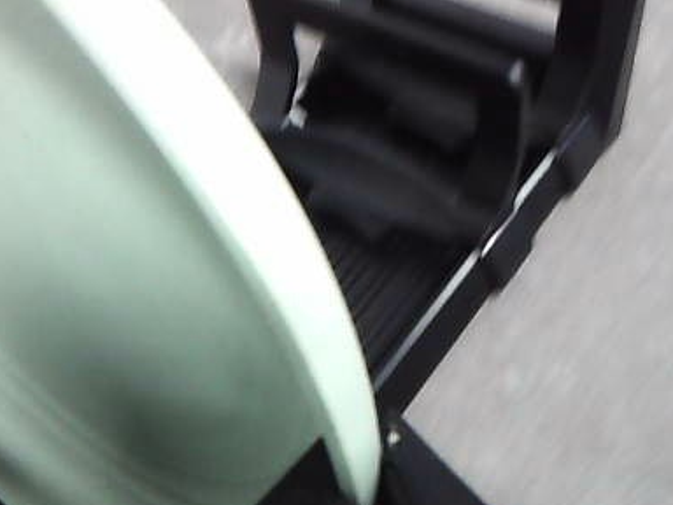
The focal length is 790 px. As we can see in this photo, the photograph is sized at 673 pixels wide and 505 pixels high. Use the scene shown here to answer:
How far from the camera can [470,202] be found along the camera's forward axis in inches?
10.29

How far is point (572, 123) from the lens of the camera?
276 millimetres

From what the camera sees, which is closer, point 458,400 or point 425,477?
point 425,477

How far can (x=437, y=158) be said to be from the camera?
0.287m

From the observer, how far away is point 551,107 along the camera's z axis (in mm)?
274

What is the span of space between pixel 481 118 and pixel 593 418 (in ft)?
0.320

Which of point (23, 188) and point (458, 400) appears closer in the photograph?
point (23, 188)

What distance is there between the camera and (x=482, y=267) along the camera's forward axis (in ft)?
0.847

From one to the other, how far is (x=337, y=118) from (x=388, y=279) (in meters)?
0.071

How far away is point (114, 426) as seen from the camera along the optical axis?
6.72 inches

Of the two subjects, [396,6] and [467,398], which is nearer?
[467,398]

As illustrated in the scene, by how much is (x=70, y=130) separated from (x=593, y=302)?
0.190m

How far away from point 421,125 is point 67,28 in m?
0.226

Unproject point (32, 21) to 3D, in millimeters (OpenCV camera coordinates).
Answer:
(-40, -31, 110)

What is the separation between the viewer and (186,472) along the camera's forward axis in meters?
0.163

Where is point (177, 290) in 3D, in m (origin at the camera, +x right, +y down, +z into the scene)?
(-0.025, 0.006, 0.129)

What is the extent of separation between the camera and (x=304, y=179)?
0.294 m
